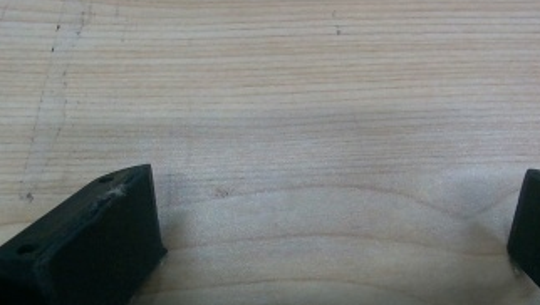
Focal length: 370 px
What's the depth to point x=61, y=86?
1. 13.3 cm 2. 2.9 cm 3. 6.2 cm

1.

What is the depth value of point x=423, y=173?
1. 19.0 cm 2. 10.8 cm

2.

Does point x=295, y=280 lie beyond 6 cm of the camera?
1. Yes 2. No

1.

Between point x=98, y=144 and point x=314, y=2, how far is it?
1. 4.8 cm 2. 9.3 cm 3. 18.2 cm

2.

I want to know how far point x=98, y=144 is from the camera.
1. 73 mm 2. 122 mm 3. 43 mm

2.

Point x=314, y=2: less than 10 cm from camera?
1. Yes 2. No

2.

